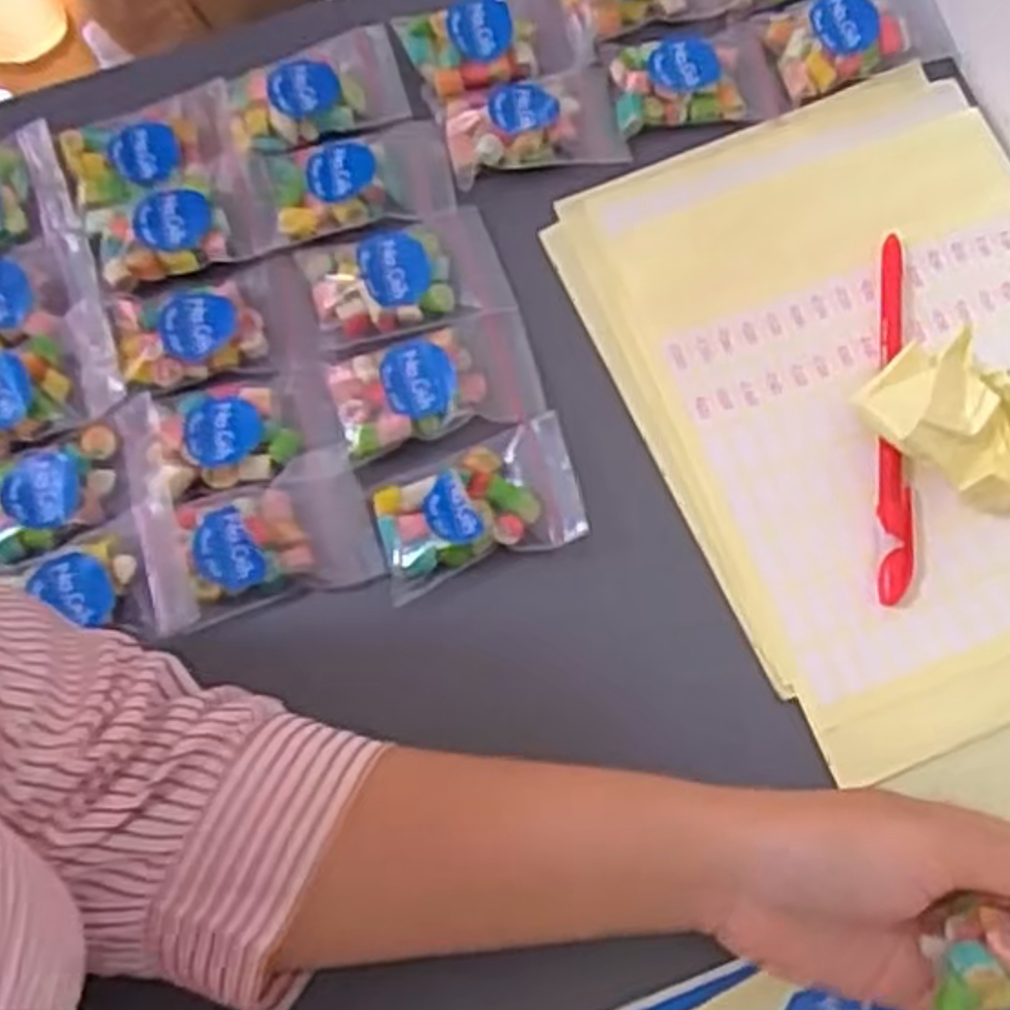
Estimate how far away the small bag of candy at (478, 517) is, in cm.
40.4
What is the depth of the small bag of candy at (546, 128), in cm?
45.9
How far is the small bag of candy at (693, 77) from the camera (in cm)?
46.5
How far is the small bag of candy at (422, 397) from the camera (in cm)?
42.1
